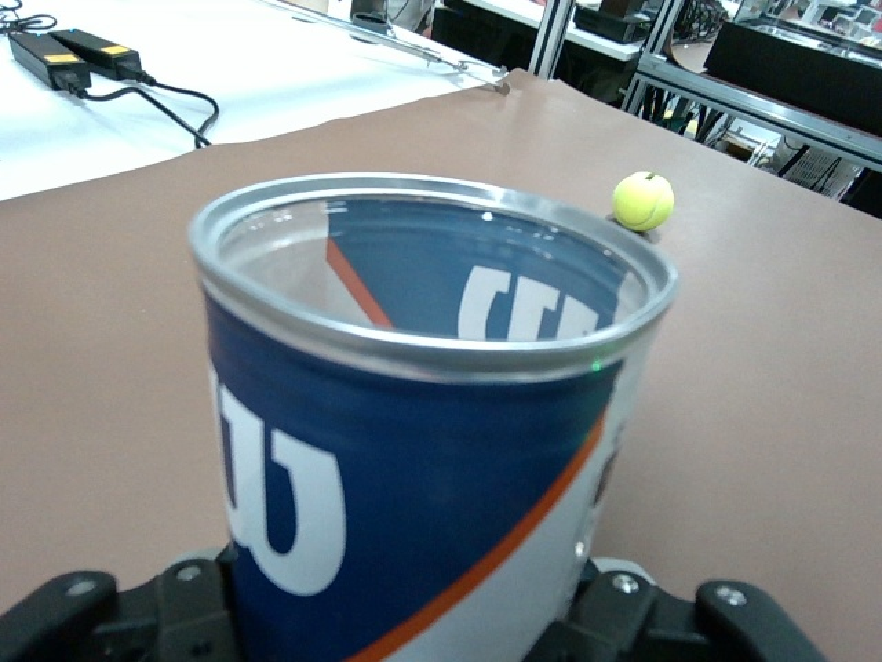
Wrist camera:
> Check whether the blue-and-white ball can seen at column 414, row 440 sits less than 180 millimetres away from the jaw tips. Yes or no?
yes
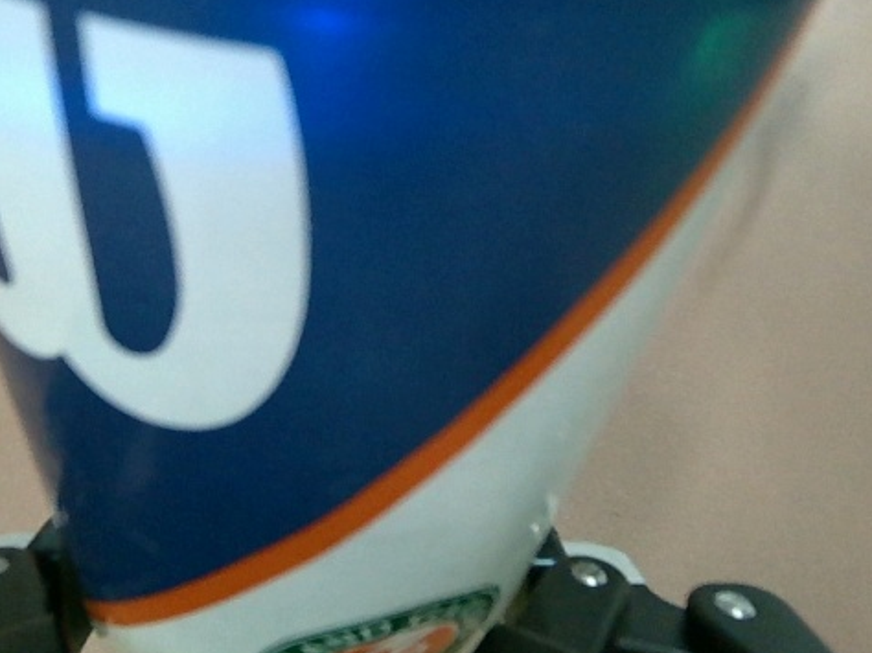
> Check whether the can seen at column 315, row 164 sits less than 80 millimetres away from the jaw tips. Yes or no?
no
